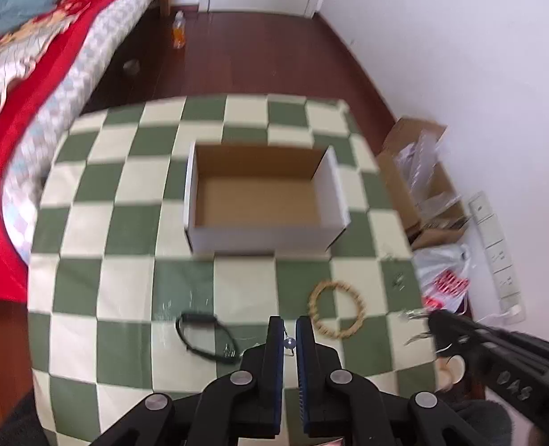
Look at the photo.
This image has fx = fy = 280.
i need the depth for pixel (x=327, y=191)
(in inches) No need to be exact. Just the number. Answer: 14
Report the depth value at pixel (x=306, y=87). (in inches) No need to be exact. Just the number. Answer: 50
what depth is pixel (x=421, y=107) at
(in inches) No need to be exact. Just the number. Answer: 39
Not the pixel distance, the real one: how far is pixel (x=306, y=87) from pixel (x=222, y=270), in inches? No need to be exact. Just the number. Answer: 49
